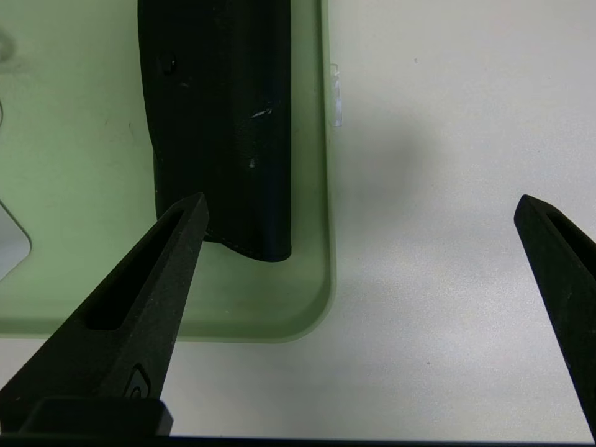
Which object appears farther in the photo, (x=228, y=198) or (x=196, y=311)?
(x=196, y=311)

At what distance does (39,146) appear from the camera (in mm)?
233

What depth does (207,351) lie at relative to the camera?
236 mm

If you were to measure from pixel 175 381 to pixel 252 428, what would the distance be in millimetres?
54

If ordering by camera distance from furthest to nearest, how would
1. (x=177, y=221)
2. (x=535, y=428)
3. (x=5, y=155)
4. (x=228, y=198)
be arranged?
(x=5, y=155)
(x=535, y=428)
(x=228, y=198)
(x=177, y=221)

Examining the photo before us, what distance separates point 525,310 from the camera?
0.660 ft

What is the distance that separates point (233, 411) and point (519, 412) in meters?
0.161

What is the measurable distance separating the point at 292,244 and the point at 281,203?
0.038m

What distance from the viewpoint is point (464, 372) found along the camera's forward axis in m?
0.212

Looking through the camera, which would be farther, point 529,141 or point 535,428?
point 535,428

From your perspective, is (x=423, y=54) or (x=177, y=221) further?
(x=423, y=54)

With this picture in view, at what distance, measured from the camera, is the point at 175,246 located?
94 millimetres

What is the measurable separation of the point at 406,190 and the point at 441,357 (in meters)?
0.093

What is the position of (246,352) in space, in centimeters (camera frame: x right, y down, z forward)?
(-2.9, 7.4, 23.2)

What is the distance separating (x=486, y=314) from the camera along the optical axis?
20.5 centimetres

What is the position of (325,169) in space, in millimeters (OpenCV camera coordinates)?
(14, -28, 207)

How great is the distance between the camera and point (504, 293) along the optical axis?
0.662ft

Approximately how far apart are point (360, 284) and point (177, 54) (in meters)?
0.140

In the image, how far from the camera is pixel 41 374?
2.57 inches

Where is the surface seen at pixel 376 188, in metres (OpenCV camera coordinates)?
(0.041, -0.018, 0.205)

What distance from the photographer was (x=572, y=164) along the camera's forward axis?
0.187 meters

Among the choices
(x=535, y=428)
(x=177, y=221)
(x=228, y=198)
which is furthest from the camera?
(x=535, y=428)

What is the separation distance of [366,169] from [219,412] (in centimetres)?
16.6
